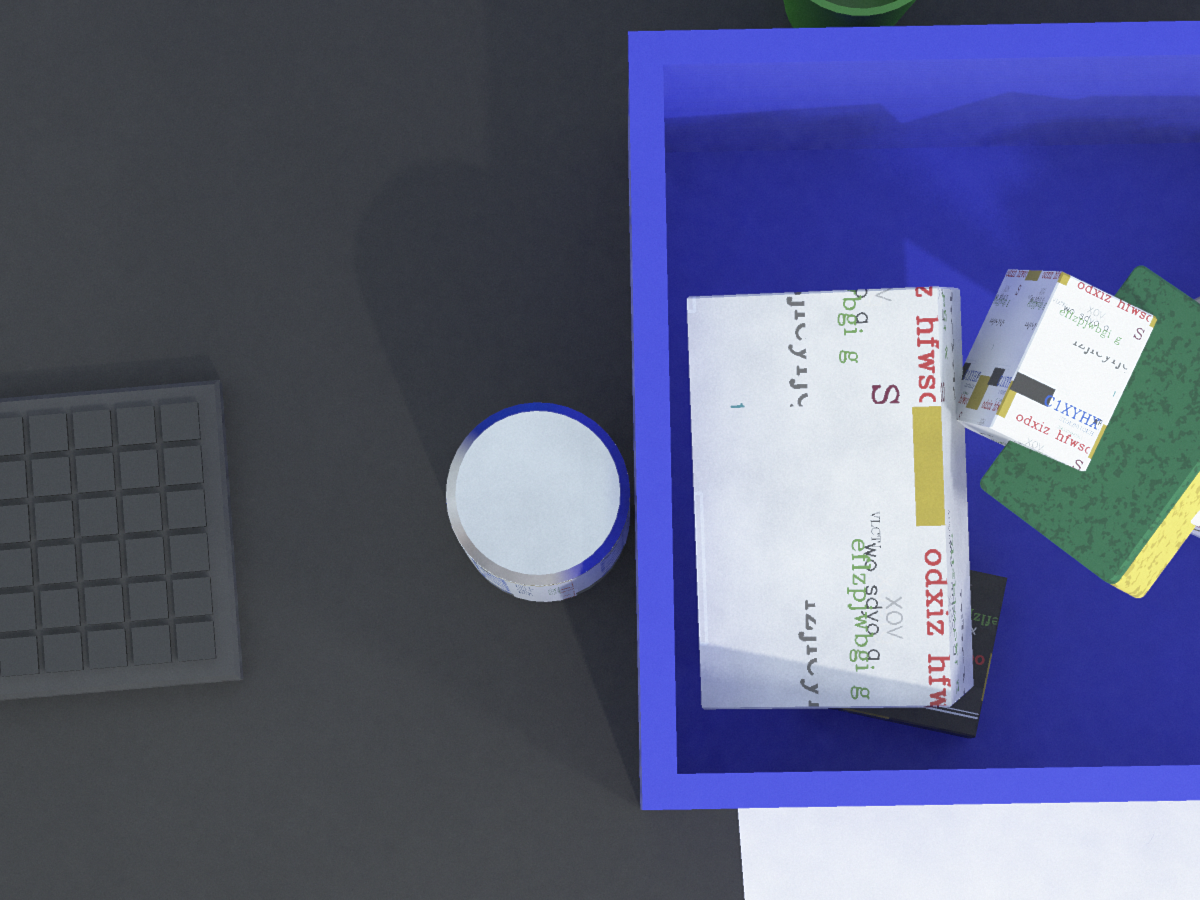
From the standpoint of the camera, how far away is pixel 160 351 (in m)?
1.39

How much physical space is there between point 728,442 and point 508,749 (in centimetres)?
20.1

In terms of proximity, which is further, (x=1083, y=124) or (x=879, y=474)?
(x=1083, y=124)

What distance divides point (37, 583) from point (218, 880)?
15.0 cm

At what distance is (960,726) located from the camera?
133.8cm

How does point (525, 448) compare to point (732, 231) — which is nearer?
point (525, 448)

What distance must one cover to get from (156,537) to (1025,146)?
41.6cm

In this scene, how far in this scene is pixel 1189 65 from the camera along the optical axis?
1244 mm

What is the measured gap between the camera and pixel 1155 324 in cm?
121.5

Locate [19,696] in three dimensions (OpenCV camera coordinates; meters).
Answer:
(-0.249, 0.106, 1.359)

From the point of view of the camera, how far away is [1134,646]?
1367 mm

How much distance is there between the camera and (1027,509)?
122.3 cm

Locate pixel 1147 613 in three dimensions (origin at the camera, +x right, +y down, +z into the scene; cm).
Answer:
(23.7, 7.1, 136.9)

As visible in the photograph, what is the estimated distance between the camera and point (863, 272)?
54.57 inches

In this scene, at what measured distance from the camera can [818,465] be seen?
1.24m

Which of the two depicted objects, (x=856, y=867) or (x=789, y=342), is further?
(x=856, y=867)

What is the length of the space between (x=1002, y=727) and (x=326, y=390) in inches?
12.90

